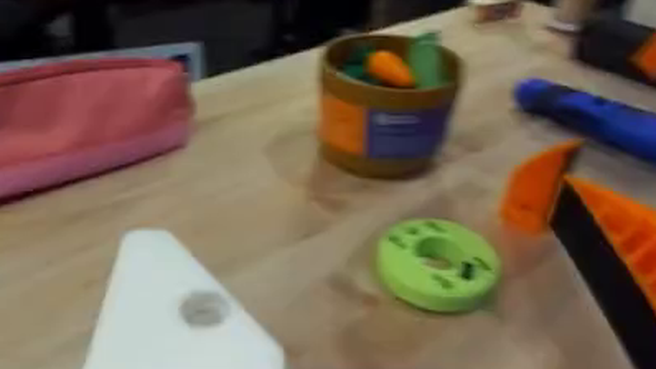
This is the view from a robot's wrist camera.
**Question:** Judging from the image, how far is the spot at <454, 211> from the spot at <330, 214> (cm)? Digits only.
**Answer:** 11

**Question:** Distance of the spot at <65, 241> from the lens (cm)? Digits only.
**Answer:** 48

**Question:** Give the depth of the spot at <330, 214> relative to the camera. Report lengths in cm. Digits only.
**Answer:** 53

